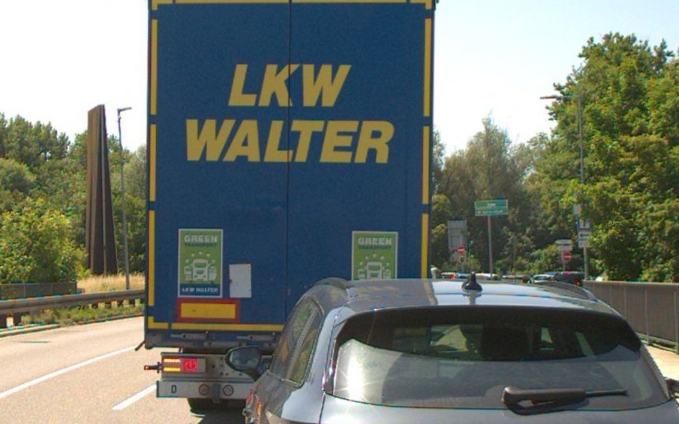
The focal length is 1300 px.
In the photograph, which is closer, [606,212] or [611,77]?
[606,212]

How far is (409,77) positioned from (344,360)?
23.7 ft

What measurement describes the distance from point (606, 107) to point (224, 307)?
49.7 meters

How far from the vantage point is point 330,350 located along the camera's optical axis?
467cm

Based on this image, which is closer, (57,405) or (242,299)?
(242,299)

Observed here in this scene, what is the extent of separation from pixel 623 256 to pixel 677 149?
4.26 m

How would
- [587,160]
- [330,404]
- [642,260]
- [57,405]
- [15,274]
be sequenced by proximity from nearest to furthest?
[330,404] < [57,405] < [15,274] < [642,260] < [587,160]

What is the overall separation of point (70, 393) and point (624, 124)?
1681 inches

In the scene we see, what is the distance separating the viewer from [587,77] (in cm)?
6134

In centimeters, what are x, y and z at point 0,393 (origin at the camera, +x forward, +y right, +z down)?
(1561, -416, 213)

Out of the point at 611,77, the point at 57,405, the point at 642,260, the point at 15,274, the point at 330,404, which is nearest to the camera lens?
the point at 330,404

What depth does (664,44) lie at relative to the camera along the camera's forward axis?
70.3 metres

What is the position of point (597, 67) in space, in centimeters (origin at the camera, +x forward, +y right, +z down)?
(6032, 1161, -617)

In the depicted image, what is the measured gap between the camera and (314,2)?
1158 cm

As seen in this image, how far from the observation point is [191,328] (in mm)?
11504

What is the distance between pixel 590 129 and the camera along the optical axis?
57.2 metres

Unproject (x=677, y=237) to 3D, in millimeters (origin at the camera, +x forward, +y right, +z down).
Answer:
(45496, 11494, 865)

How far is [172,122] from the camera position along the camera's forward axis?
11.6m

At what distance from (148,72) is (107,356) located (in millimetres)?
11736

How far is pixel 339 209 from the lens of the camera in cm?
1148

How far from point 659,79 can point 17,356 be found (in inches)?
1687

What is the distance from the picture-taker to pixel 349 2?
1158cm

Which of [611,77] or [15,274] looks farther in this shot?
[611,77]
